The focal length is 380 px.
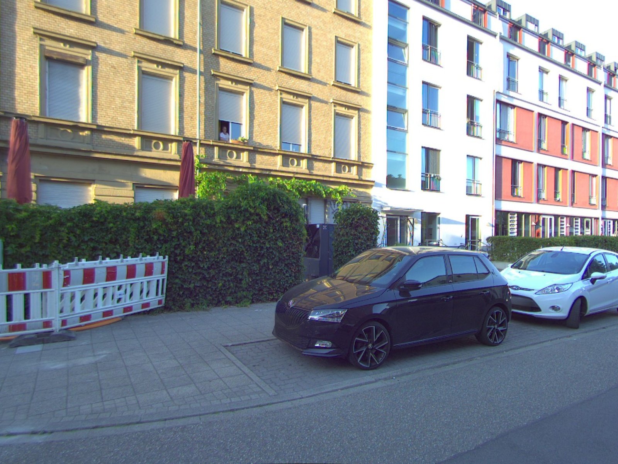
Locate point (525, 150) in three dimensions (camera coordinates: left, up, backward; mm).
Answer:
(-15266, 5486, -27086)

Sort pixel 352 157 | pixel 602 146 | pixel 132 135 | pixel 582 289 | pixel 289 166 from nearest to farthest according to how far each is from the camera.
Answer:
pixel 582 289
pixel 132 135
pixel 289 166
pixel 352 157
pixel 602 146

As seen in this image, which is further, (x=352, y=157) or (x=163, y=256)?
(x=352, y=157)

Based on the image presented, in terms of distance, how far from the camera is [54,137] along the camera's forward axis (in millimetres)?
12534

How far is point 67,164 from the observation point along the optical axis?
12.7 meters

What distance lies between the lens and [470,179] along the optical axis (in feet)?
78.4

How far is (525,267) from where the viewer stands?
8.15 metres

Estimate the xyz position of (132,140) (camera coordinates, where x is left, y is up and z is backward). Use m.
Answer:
(6.41, 3.20, -13.77)

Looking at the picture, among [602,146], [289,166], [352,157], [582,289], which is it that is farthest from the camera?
[602,146]

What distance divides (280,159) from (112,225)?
10459 mm

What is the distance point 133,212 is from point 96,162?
730 cm

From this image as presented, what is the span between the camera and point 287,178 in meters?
16.7

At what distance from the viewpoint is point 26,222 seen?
6.51m

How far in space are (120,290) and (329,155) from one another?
12960 millimetres

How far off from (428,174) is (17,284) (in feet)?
66.2

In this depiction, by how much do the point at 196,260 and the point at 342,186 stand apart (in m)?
11.5

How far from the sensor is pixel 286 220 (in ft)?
29.5

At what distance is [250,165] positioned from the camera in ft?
52.3

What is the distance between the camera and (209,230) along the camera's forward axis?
8146mm

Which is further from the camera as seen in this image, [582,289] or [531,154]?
[531,154]

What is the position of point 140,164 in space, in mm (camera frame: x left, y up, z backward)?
(6184, 2354, -13885)

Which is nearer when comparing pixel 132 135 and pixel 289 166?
pixel 132 135

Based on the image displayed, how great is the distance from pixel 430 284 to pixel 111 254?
5677mm
